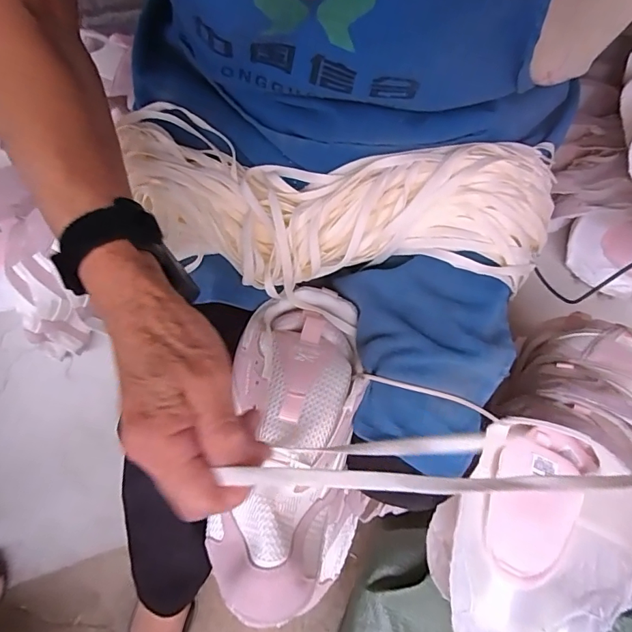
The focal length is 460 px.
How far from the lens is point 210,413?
0.748 ft

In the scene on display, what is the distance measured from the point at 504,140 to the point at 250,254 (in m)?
0.229

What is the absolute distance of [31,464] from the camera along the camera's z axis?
0.756 meters

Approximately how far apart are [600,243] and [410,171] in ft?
1.761

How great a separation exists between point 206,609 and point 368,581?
0.304 meters

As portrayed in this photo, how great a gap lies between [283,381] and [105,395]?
1.760ft

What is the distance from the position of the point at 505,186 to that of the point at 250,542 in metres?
0.326

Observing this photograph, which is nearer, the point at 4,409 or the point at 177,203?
the point at 177,203

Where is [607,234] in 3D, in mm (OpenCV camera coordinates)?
(463, -133, 711)

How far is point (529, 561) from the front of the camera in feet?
1.452

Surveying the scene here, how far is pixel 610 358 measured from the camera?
0.493 m

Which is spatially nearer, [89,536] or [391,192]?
[391,192]

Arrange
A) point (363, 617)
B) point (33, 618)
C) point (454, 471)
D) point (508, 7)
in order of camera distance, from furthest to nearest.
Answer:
point (33, 618)
point (363, 617)
point (454, 471)
point (508, 7)

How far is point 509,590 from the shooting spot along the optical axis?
1.452ft

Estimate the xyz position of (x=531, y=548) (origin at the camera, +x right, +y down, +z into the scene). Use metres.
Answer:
(0.200, 0.212, 0.444)

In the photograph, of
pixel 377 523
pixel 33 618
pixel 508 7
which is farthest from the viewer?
pixel 33 618

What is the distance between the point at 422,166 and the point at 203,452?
25.5 centimetres

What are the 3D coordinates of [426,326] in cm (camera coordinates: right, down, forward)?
(8.7, 0.6, 35.7)

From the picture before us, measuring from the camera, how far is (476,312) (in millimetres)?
370

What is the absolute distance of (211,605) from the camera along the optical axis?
732mm

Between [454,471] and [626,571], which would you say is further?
[626,571]

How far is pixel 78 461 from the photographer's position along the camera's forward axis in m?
0.765

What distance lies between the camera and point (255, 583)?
12.38 inches
